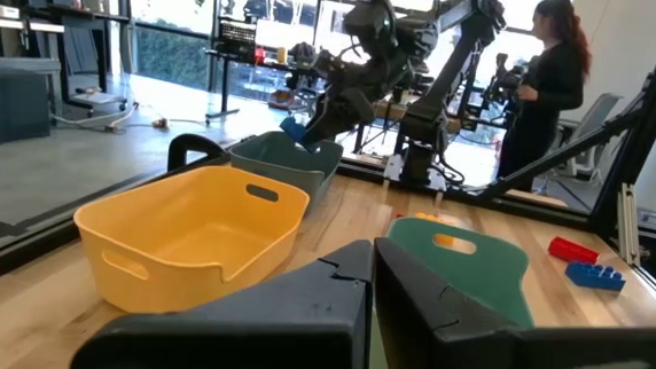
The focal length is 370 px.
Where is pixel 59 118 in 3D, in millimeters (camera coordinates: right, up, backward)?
(-2123, 520, -2969)

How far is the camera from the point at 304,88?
13.261 feet

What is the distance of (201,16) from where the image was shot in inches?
155.92

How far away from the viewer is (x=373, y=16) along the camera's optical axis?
0.52 m

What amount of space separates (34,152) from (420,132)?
2.75 metres

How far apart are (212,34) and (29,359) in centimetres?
406.1

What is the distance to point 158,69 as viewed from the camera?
430.6cm

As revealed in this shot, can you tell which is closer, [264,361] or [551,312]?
[264,361]

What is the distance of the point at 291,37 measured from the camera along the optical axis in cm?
386.8

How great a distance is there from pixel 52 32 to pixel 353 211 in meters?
3.46

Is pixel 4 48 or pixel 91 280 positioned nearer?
pixel 91 280

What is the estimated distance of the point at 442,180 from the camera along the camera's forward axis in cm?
75.3

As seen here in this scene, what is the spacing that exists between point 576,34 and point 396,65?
1.80 meters

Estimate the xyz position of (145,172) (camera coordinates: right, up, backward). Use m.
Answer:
(-1.210, 0.079, -2.482)

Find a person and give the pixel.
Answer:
(546, 85)

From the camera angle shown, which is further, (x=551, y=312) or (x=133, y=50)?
(x=133, y=50)

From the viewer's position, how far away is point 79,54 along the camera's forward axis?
11.756 ft

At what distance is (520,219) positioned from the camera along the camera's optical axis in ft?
2.27
